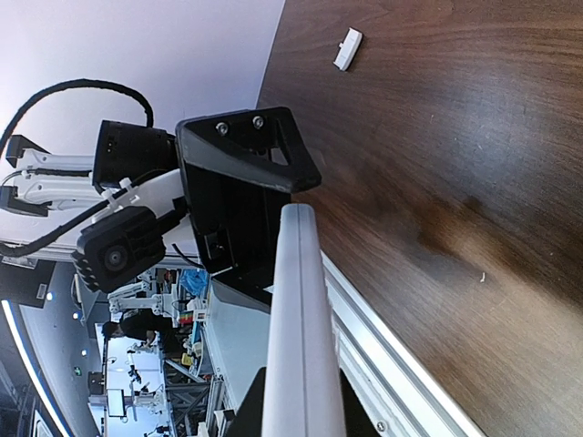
What is the distance between the surface at (x=525, y=327) and the surface at (x=184, y=19), measured point to point, in mm? Digits only.
Answer:
683
Looking at this photo, is the surface at (x=70, y=243) or the surface at (x=184, y=19) farther from where the picture was taken?
Answer:
surface at (x=70, y=243)
How far into the scene is the surface at (x=172, y=79), counting from the camera, in mm? Digits only.
Answer:
546
